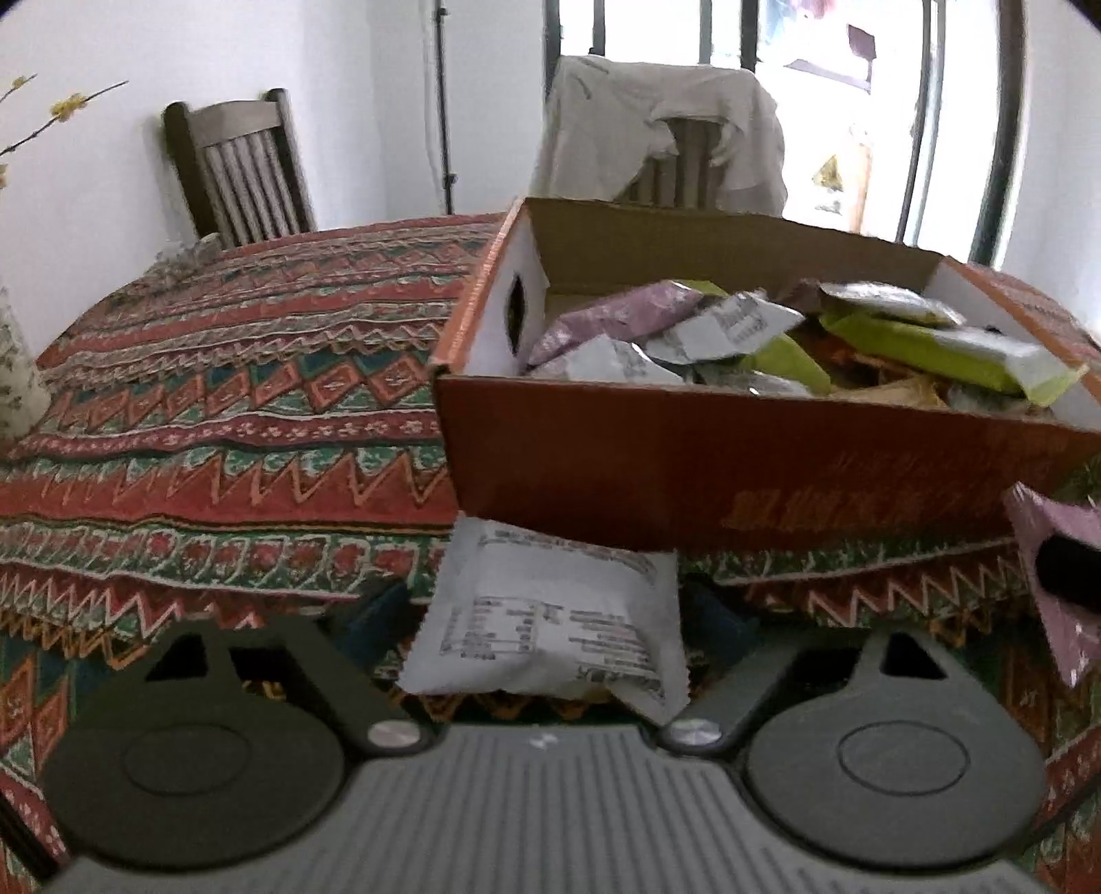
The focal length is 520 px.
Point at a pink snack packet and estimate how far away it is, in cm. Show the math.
Pixel: (632, 315)
Edges: (535, 345), (706, 292)
Span in the image = √((706 − 535)² + (345 − 292)²) = 179 px
Physical span ≈ 7.7 cm
Distance = focal length × physical span ÷ span in the image = 520 × 7.7 ÷ 179 = 22.4 cm
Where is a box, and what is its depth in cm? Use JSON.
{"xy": [636, 467], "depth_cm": 14.6}
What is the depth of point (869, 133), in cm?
268.0
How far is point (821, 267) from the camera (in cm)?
31.1
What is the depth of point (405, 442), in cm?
22.4
